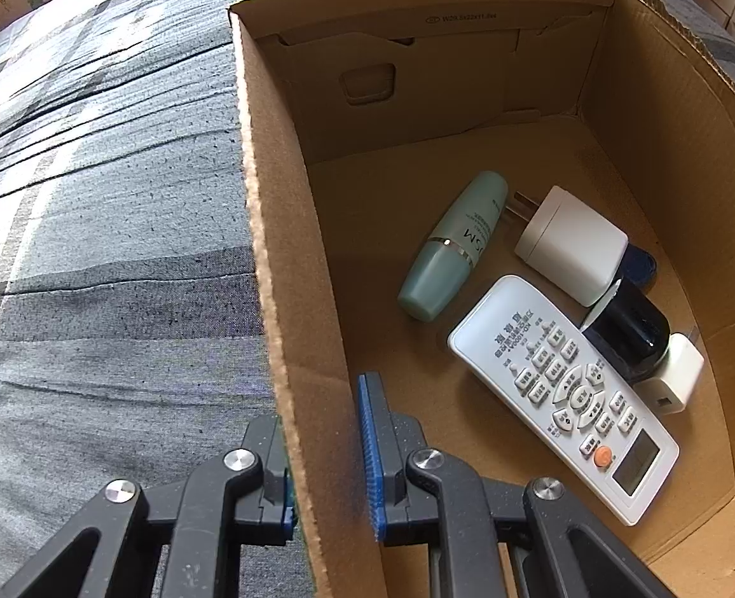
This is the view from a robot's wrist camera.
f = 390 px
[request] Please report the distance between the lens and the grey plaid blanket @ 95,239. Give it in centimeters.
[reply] 22.5 centimeters
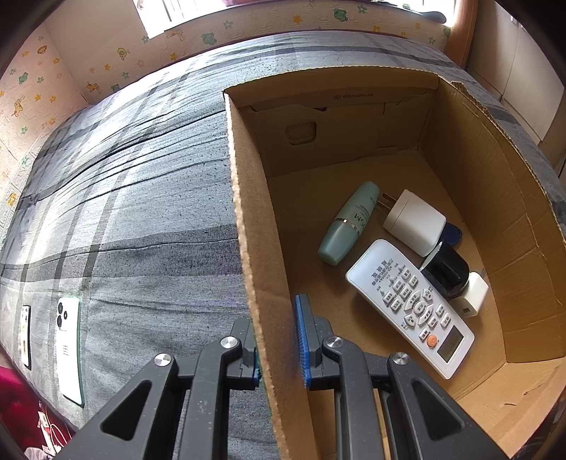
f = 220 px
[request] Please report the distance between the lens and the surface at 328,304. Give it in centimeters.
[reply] 17.0 centimeters
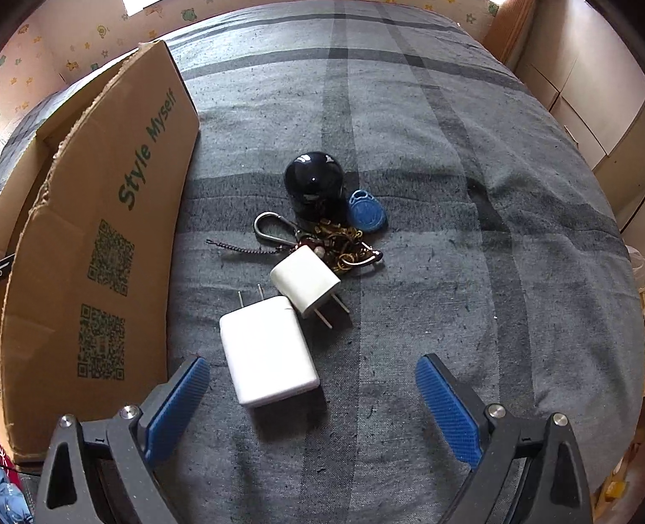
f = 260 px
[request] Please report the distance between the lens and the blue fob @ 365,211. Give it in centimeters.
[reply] 17.1 centimeters
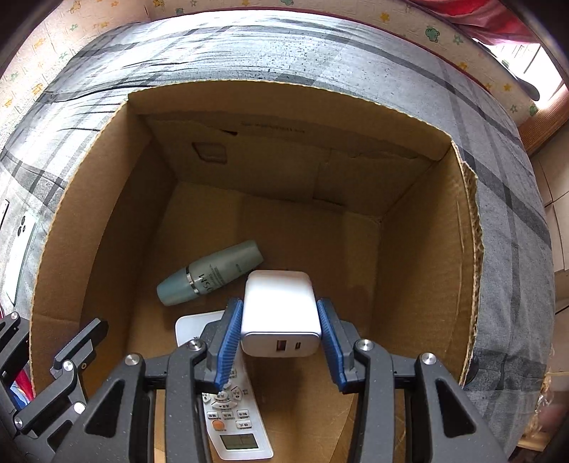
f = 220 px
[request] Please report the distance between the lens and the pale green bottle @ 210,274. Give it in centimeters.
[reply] 15.0 centimeters
